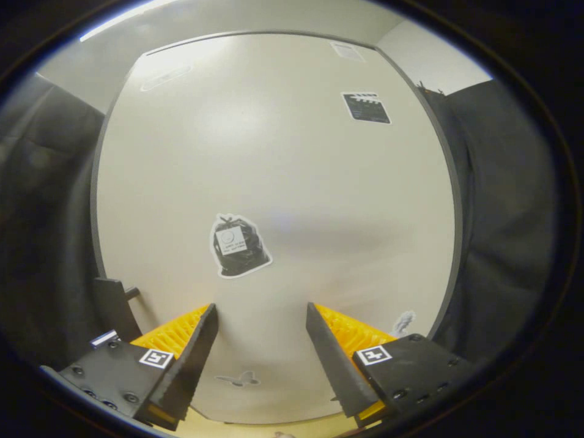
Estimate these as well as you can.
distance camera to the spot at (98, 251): 12.2 cm
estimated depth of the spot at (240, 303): 14.1 cm
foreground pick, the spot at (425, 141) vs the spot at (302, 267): The spot at (302, 267)
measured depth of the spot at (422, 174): 17.2 cm
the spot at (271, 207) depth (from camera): 14.9 cm
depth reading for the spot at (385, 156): 16.7 cm
